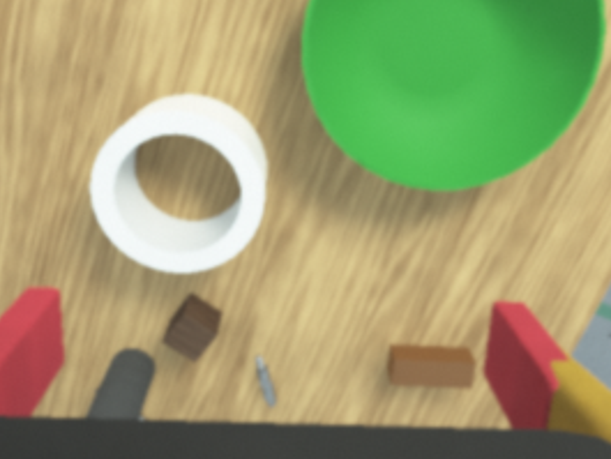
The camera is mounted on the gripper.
Q1. Could you work out the full three-part move from my fingertips to the block near [430, 365]?
A1. right 104 millimeters, down 182 millimeters, forward 248 millimeters

Q2. Could you work out the full three-part move from my fingertips to the cylinder near [123, 386]?
A2. left 109 millimeters, down 181 millimeters, forward 225 millimeters

Q3. Could you work out the full three-part move from my fingertips to the plug near [266, 381]?
A3. left 14 millimeters, down 202 millimeters, forward 257 millimeters

Q4. Could you work out the full three-part move from my fingertips to the bowl near [453, 35]?
A4. right 105 millimeters, up 50 millimeters, forward 252 millimeters

Q5. left or right of the jaws: the roll of tape near [167, 231]
A5. left

Q6. The point at [342, 271] — how far ahead of the fingertips along the approach axis?
A6. approx. 263 millimeters

Q7. How far to the left or right of where the gripper is pointing is the cube near [192, 328]?
A7. left 63 millimeters

Q8. Give the along-axis distance from the fingertip plane to the roll of tape near [167, 231].
A8. approx. 238 millimeters

